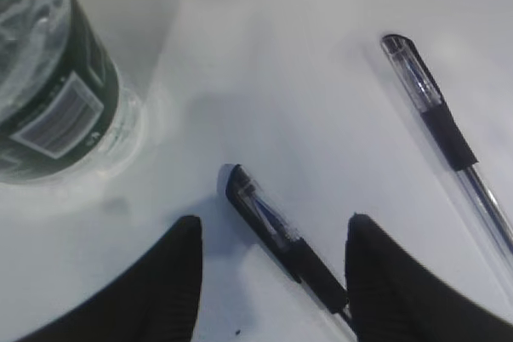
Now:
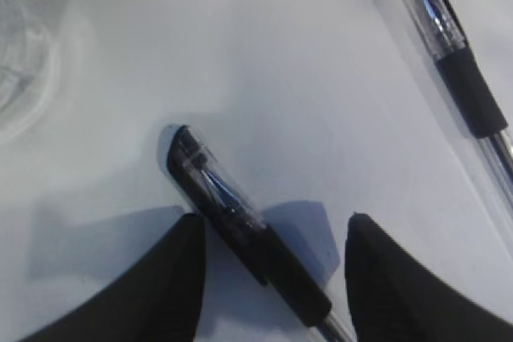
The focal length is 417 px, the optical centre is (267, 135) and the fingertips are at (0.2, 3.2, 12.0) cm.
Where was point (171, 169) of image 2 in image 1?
[229, 196]
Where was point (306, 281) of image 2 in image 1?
[331, 280]
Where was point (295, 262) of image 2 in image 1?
[322, 265]
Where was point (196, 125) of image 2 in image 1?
[245, 164]
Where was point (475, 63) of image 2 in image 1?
[450, 115]
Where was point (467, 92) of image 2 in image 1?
[445, 136]
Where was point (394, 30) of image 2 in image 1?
[388, 90]
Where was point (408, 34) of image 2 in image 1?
[399, 93]
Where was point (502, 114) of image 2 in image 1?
[472, 152]
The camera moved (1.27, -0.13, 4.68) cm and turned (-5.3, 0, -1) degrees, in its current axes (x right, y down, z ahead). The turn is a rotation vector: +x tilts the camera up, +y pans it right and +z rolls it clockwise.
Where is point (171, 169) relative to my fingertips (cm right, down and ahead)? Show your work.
Same point in image 1: (229, 196)
Lens distortion: small
Corrected for the turn = (229, 196) rotated by (5.3, 0, 1) degrees = (229, 156)
Disparity in x = 229 - 171 = 58 px
Pixels from centre = 229 - 267 = -38 px
Depth = (focal length · move right - pixels from centre · move ahead) / disparity = (417 · 1.27 - (-38) · 4.68) / 58 = (529.59 - (-177.84)) / 58 = 707.43 / 58 = 12.2 cm
Right of the camera = (x - centre x) · depth / focal length = (171 - 267) · 12.2 / 417 = -2.8 cm
Down from the camera = (y - centre y) · depth / focal length = (169 - 135) · 12.2 / 417 = 1.0 cm
From the fingertips = (right, down, depth) - fingertips = (-2.8, 1.0, 12.2) - (0.2, 3.2, 12.0) = (-3.0, -2.2, 0.2) cm
If I closed now, would that point be between the fingertips? no
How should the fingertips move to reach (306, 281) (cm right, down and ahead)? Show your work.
Same point in image 1: (331, 280)
Lens distortion: small
Corrected for the turn = (331, 280) rotated by (5.3, 0, 1) degrees = (327, 239)
Disparity in y = 239 - 281 = -42 px
Pixels from centre = 239 - 135 = 104 px
Depth = (focal length · move down - pixels from centre · move ahead) / disparity = (417 · (-0.13) - 104 · 4.68) / (-42) = (-54.21 - 486.72) / (-42) = -540.93 / (-42) = 12.9 cm
Right of the camera = (x - centre x) · depth / focal length = (306 - 267) · 12.9 / 417 = 1.2 cm
Down from the camera = (y - centre y) · depth / focal length = (281 - 135) · 12.9 / 417 = 4.5 cm
From the fingertips = (right, down, depth) - fingertips = (1.2, 4.5, 12.9) - (0.2, 3.2, 12.0) = (1.0, 1.3, 0.9) cm
If I closed now, would that point be between the fingertips? maybe
